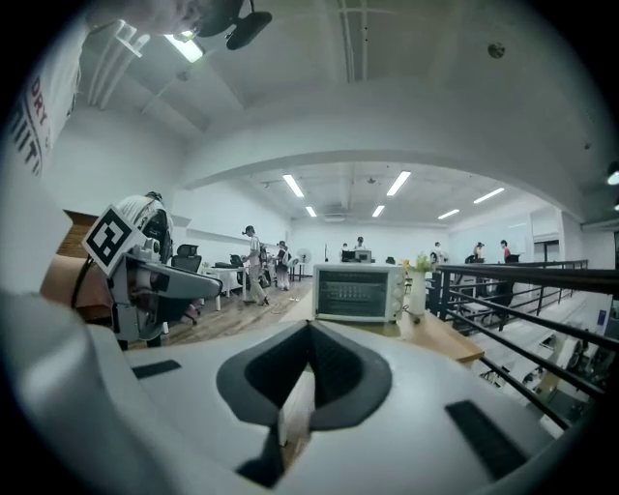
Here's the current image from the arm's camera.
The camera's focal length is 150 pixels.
How much farther from the camera is the spot at column 243, row 329 than the white toaster oven at pixel column 359, row 292, in feet?
roughly 3.9 feet
What distance separates the spot at column 189, row 173 from the camera, in feet?
roughly 6.0 feet
Which is nearer to the camera, would you say: the spot at column 250, row 201 or the spot at column 267, row 130?
the spot at column 267, row 130
Straight-line distance, the spot at column 243, row 329 to the white toaster oven at pixel column 359, row 292, in feet?
roughly 6.3 feet
